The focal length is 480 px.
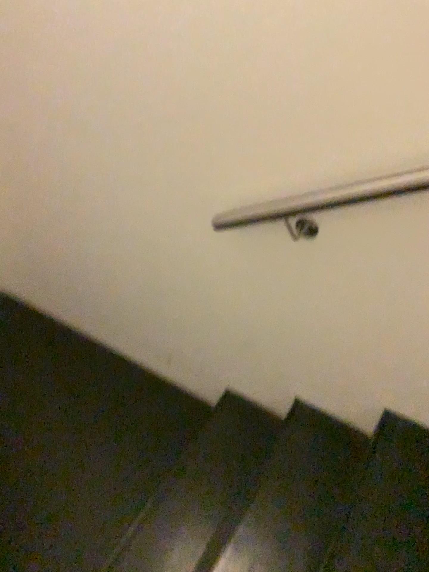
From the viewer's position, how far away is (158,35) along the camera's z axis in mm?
1085

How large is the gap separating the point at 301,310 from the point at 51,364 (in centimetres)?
135

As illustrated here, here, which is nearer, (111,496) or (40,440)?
(111,496)

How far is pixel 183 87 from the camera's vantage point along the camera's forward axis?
111 cm

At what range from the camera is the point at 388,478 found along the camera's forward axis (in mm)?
1327

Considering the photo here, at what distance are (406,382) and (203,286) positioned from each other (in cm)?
64

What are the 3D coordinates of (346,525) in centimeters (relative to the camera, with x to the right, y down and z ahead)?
(36, 67, 131)

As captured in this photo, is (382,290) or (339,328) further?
(339,328)

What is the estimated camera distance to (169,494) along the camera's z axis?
5.35 feet

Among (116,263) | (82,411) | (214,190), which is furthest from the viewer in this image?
(82,411)

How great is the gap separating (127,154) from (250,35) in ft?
1.60

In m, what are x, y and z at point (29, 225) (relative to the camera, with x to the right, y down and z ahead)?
(-0.71, -0.21, 1.85)

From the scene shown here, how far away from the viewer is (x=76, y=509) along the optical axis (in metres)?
1.72

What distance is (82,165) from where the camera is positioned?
1.47 metres

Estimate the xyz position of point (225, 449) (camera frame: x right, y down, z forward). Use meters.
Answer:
(0.04, 0.60, 1.72)

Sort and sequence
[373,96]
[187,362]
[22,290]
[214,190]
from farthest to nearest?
[22,290], [187,362], [214,190], [373,96]

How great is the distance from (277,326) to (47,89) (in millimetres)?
943

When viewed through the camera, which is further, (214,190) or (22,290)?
(22,290)

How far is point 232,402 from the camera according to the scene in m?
1.82

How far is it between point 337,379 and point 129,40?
3.50 feet

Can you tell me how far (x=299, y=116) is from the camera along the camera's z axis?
3.32 ft

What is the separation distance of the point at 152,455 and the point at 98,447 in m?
0.22

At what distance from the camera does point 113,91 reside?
4.03 feet
